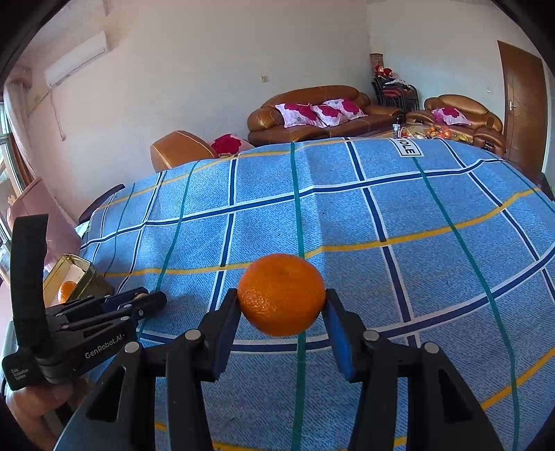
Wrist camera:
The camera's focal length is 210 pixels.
How far into the scene is the sofa cushions located at column 321, row 112, counting from the camera? Round it.
7ft
depth of the point at column 223, row 132
Round it.
7ft
Which object has the greater depth, the mandarin located at column 281, row 294 or the point at column 128, row 131?
the point at column 128, row 131
For the point at column 447, row 306 and the point at column 349, row 65, which is farther from the camera?
the point at column 349, row 65
How far do you reckon the mandarin located at column 281, row 294 is from the sofa cushions located at column 321, row 112? Round it.
8ft
Need depth of the point at column 127, row 122 from the camera. Round it.
5ft
quick check: the point at column 125, row 255 or the point at column 326, row 72 closer to cam?
the point at column 125, row 255
